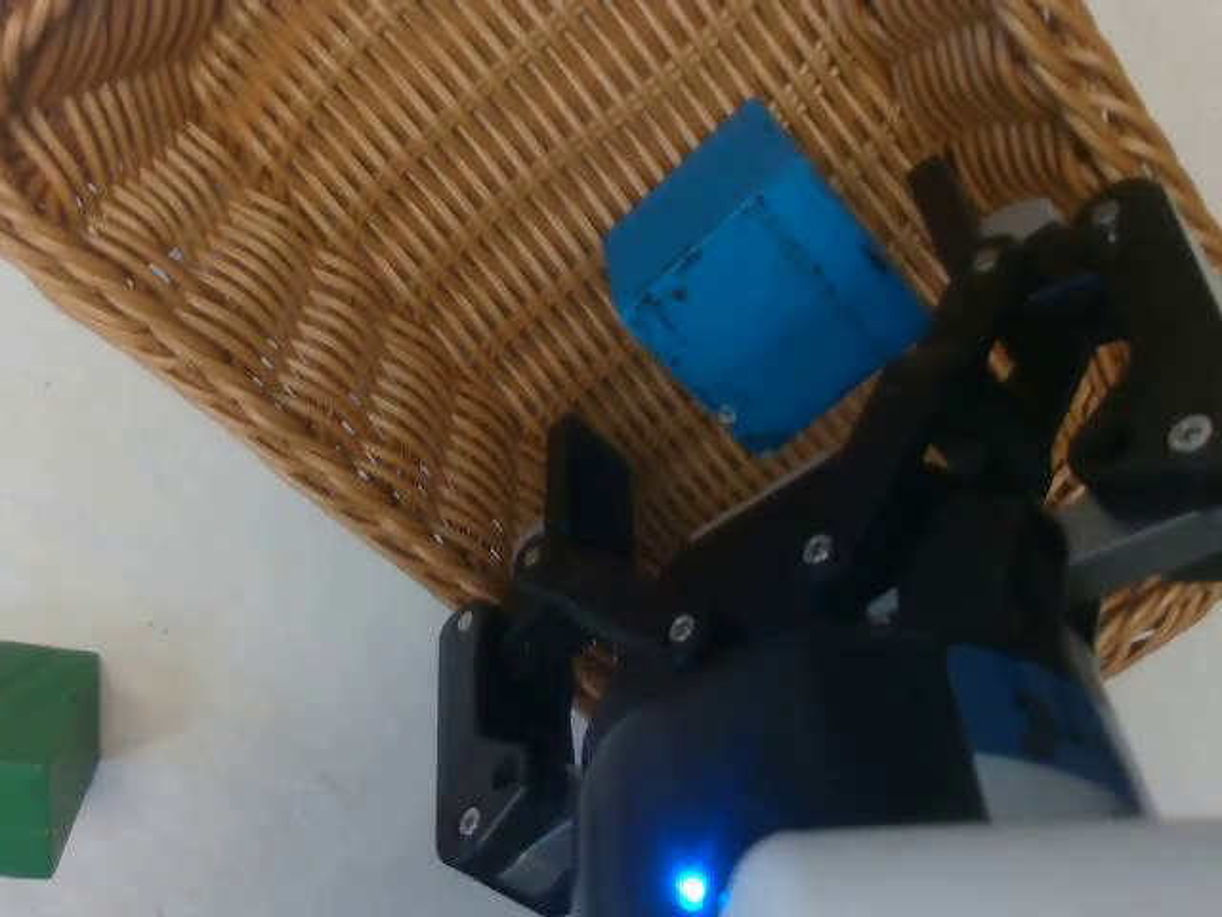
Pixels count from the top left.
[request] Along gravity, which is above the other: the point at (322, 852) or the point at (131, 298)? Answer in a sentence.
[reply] The point at (131, 298) is higher.
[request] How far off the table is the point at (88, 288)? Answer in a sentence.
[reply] It's 6.5 centimetres up.
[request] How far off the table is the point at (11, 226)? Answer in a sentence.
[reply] It's 6.6 centimetres up.
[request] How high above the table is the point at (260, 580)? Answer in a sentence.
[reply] It's 0.0 centimetres up.
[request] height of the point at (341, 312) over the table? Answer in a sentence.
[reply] It's 3.0 centimetres up.
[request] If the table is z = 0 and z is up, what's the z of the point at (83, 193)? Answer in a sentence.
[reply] Its height is 5.3 centimetres.
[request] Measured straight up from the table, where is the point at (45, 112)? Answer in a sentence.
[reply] It's 5.0 centimetres up.
